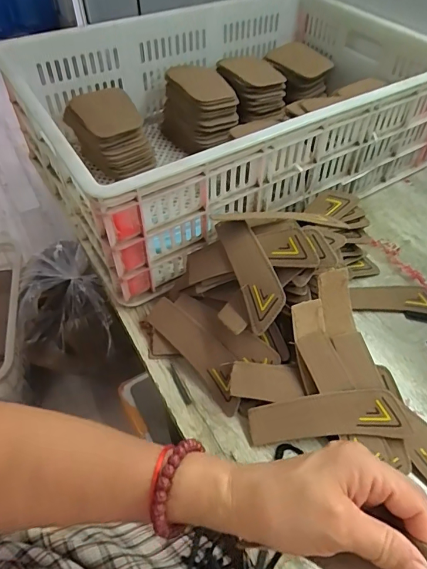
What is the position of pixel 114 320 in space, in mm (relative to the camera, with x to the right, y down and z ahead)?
(-213, 77, 929)

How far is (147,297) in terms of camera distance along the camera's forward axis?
1.814 ft

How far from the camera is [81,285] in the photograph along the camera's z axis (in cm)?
98.6

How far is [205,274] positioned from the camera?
495mm

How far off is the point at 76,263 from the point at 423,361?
2.467 feet

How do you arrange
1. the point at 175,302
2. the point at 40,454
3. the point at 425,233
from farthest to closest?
the point at 425,233 → the point at 175,302 → the point at 40,454

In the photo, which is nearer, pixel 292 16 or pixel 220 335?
pixel 220 335

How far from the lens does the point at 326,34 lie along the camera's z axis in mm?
842

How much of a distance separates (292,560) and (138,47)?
2.696 ft

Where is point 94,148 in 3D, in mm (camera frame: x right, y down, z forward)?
(-192, -220, 685)

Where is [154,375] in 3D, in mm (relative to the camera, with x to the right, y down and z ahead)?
(-66, 103, 491)

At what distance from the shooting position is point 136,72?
869 mm

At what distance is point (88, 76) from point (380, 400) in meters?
0.708

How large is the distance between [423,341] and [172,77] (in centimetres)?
59.8

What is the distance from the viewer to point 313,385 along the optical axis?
17.35 inches

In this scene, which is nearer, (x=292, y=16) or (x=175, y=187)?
(x=175, y=187)

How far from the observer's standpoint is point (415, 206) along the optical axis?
69.2 cm

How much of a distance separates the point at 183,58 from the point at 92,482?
801mm

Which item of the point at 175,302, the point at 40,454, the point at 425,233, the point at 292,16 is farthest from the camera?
the point at 292,16

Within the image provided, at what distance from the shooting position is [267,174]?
0.531 meters

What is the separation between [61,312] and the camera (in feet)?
3.047

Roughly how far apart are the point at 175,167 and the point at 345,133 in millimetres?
273

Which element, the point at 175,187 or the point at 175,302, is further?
the point at 175,302
